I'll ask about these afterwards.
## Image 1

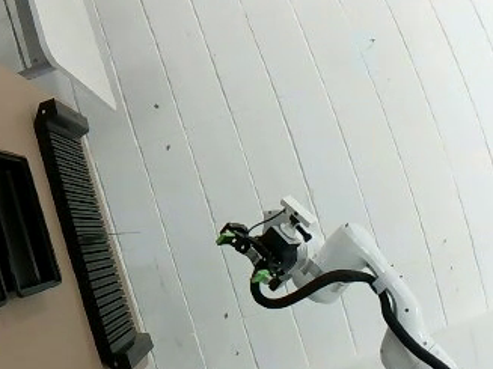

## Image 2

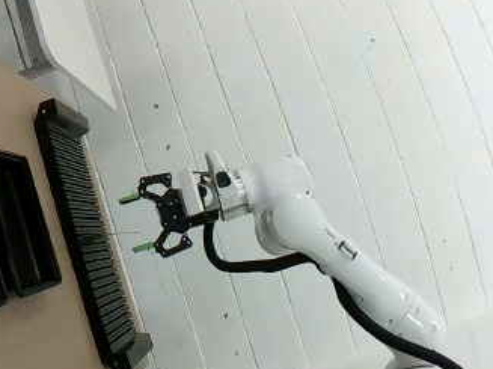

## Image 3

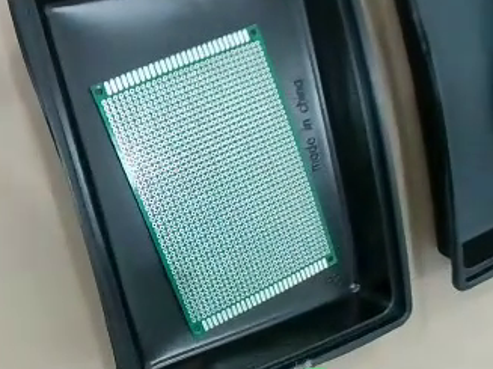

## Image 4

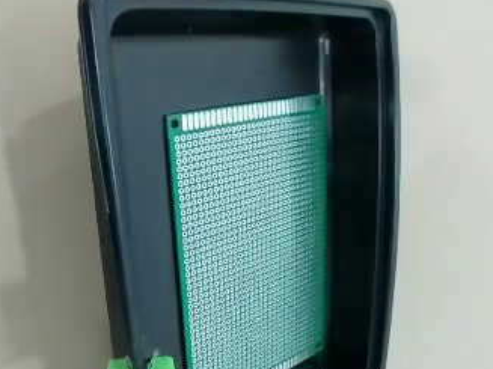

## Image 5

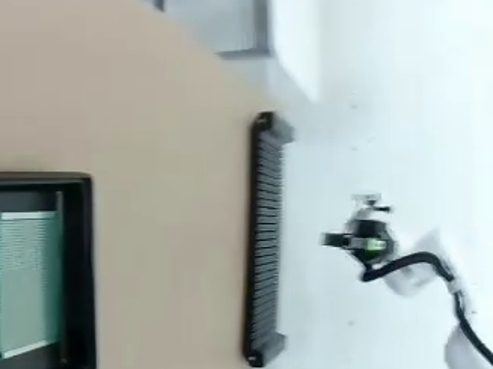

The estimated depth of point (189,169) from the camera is 0.75 metres.
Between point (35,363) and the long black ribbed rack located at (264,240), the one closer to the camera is point (35,363).
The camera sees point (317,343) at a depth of 2.15 metres.
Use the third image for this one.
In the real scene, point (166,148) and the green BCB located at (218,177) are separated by 0.03 metres, point to point.
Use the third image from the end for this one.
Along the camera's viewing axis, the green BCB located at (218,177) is 0.24 metres out.
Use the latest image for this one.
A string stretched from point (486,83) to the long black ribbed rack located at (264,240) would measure 1.49 metres.
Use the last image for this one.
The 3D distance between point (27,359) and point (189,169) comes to 0.39 metres.
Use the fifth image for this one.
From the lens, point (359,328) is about 2.11 metres away.
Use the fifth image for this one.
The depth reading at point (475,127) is 2.07 metres.
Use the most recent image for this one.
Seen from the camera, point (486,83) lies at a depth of 2.07 metres.
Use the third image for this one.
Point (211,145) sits 0.24 metres from the camera.
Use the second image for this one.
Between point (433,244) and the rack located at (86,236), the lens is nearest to the rack located at (86,236).
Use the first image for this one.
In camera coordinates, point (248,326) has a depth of 2.02 metres.
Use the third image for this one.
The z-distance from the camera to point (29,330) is 0.21 metres.
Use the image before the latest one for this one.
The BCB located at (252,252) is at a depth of 0.18 metres.
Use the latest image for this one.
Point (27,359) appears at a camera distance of 0.42 metres.
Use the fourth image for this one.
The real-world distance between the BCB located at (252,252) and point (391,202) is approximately 0.06 metres.
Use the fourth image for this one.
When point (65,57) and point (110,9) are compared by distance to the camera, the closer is point (110,9).
